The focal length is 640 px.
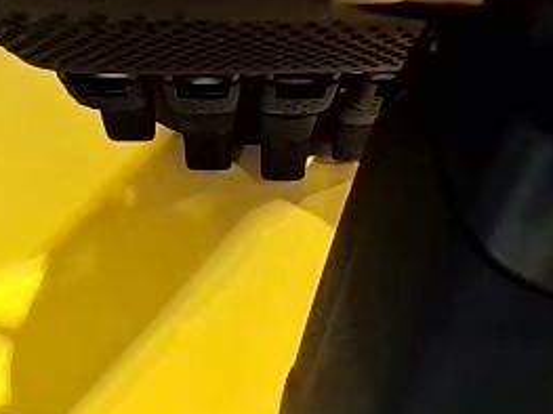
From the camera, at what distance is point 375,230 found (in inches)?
2.43

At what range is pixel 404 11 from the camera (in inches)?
2.58

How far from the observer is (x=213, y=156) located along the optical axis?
131mm

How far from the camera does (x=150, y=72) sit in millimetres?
85

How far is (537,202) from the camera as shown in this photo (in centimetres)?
5.1

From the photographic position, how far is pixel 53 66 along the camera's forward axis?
86 mm

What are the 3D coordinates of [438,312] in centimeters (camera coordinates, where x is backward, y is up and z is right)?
(-5.6, -0.9, 1.4)

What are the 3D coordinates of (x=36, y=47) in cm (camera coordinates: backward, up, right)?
(-7.9, 2.0, -3.0)

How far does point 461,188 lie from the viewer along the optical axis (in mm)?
53

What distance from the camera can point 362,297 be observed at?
0.063m

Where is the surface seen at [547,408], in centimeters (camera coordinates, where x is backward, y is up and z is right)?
(-5.7, -1.8, 2.4)

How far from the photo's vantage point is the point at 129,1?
6.4cm
